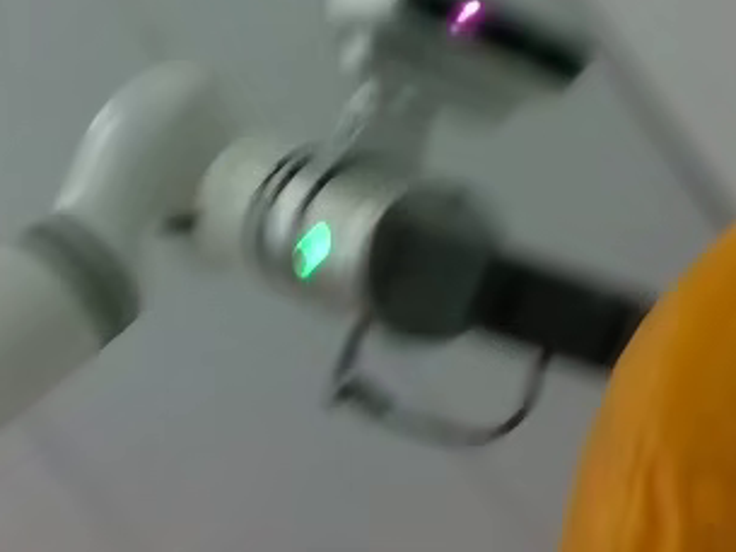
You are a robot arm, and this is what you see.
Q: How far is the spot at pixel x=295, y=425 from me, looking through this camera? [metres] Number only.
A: 1.479
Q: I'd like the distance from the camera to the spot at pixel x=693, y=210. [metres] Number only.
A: 1.449
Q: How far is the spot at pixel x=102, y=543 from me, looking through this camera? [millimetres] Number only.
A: 1496
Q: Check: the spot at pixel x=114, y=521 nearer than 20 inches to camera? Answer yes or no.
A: no
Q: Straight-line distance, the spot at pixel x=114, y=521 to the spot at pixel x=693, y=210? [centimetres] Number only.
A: 65.6
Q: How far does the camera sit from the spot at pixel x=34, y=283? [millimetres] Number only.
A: 610
